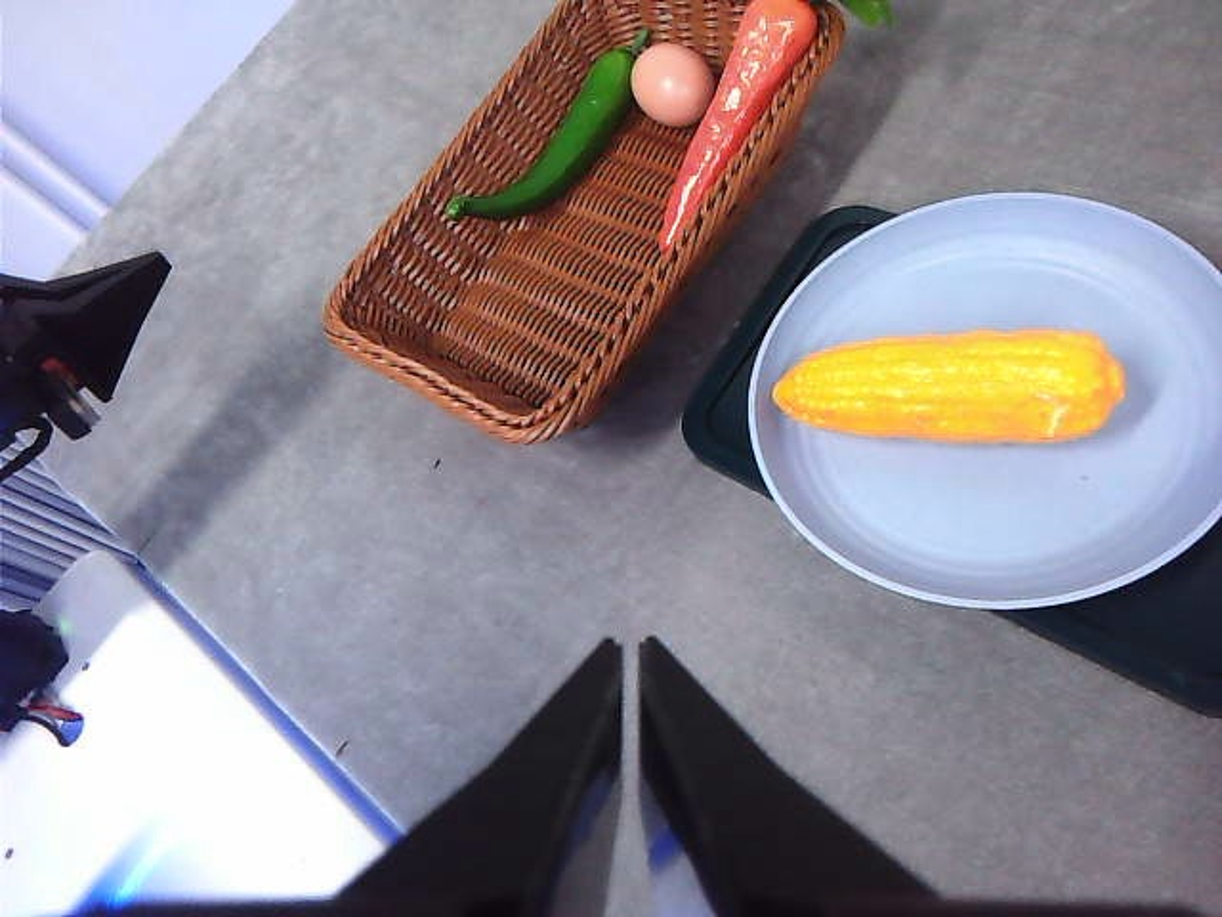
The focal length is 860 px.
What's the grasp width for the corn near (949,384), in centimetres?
4.3 cm or so.
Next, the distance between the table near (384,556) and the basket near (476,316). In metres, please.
I'd say 0.153 m.
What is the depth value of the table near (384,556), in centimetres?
That's 47.3 cm.
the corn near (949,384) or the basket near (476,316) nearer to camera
The corn, I think.
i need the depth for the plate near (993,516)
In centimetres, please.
The depth is 35.8 cm.
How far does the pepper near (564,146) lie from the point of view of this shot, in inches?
It's roughly 20.4 in from the lens.
